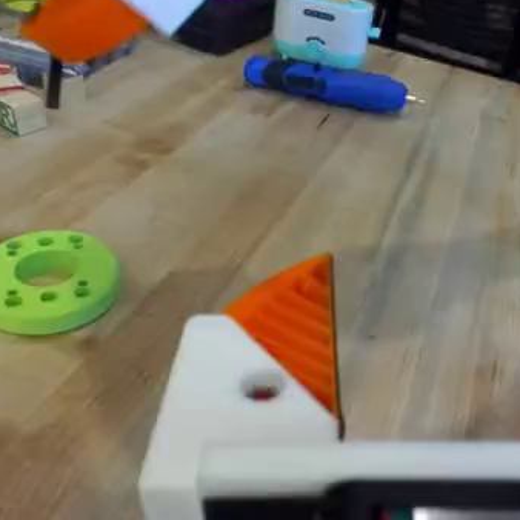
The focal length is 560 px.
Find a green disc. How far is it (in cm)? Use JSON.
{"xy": [45, 276], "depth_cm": 38.4}
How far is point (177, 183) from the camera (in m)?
0.51
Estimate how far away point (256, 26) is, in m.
0.83
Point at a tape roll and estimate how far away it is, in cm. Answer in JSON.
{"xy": [8, 6], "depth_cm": 62.4}
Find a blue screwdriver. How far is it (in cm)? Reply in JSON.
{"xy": [360, 90], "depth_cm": 68.3}
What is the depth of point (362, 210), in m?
0.53
